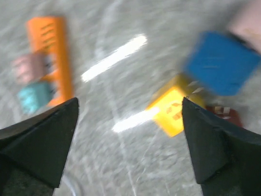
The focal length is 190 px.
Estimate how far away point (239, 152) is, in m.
0.06
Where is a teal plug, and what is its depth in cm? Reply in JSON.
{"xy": [33, 97], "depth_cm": 30.7}
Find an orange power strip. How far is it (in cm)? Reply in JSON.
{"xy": [50, 37], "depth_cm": 31.6}
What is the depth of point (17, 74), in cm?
29.7
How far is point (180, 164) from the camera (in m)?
0.35
